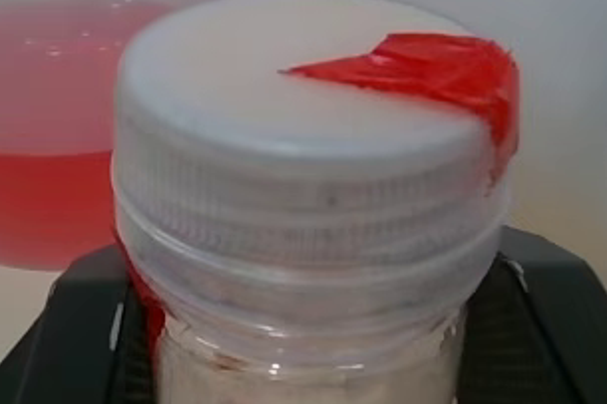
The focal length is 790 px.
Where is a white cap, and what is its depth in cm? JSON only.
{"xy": [289, 205], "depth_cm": 6.0}
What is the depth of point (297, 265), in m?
0.06
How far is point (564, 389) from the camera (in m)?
0.06
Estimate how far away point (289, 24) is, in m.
0.08
